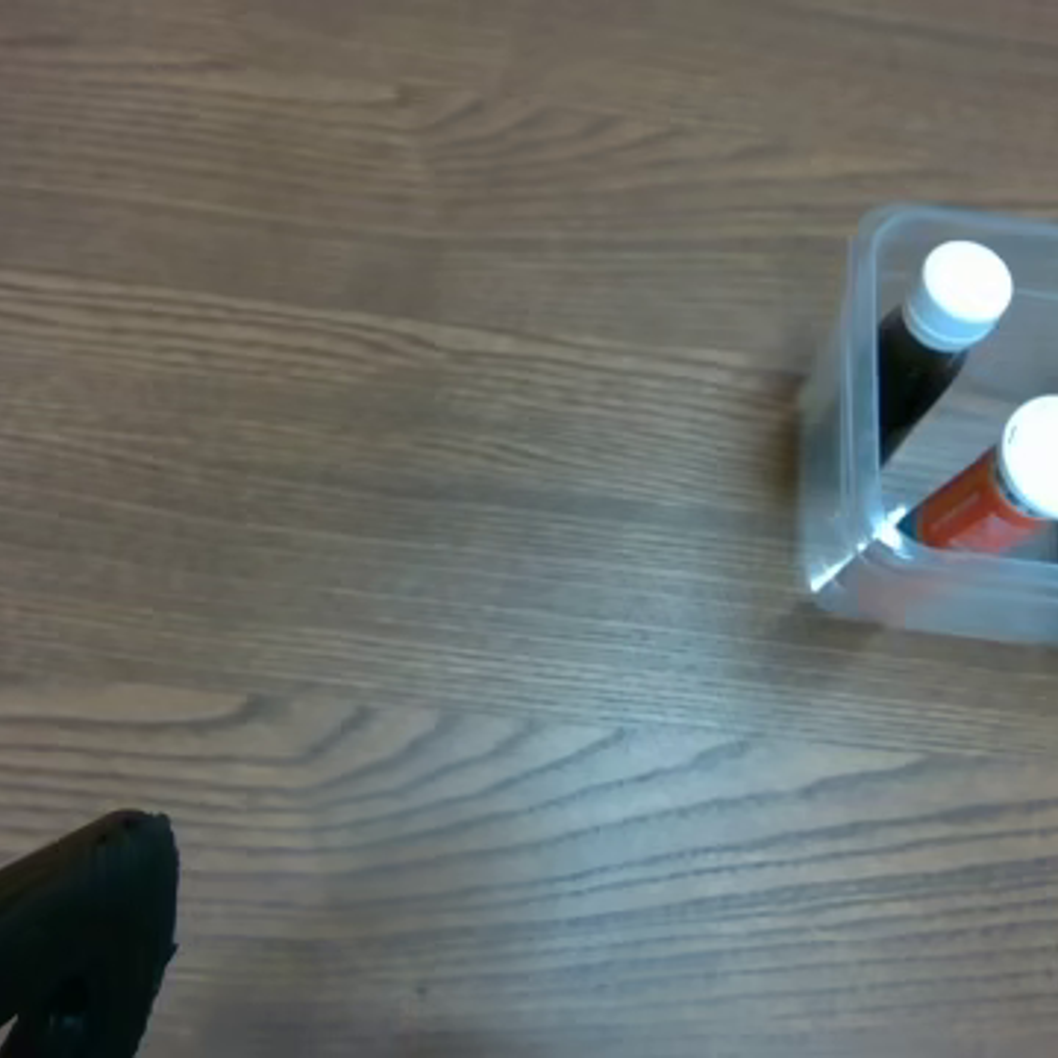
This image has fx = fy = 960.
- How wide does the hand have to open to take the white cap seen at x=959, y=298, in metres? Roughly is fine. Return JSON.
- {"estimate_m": 0.03}
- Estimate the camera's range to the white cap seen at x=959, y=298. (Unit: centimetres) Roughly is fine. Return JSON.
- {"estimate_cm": 30}
